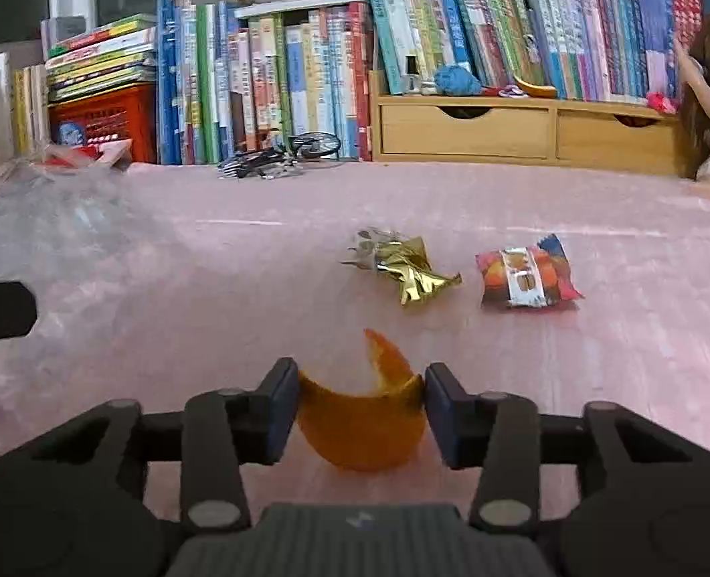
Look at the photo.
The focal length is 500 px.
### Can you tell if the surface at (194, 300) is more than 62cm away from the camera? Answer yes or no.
no

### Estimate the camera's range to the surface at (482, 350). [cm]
24.2cm

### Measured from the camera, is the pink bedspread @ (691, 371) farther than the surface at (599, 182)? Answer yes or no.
no

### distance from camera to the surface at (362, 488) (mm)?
169mm

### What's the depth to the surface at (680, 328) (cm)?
23.8cm

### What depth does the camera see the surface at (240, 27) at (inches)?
27.1in

